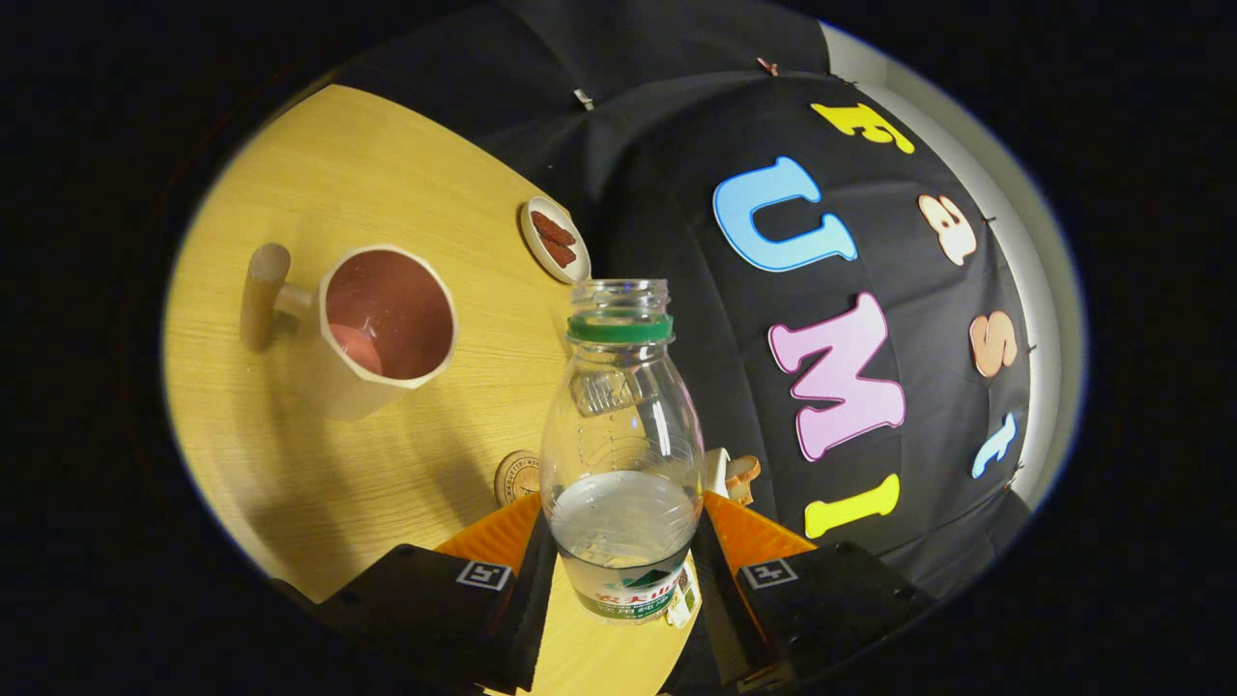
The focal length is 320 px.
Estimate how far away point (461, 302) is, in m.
0.34
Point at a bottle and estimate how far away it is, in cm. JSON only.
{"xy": [620, 438], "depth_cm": 8.8}
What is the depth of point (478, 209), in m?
0.43
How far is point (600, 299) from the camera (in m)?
0.09
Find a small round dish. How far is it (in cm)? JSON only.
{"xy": [577, 272], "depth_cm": 62.9}
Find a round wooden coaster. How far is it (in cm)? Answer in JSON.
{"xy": [513, 489], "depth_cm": 28.6}
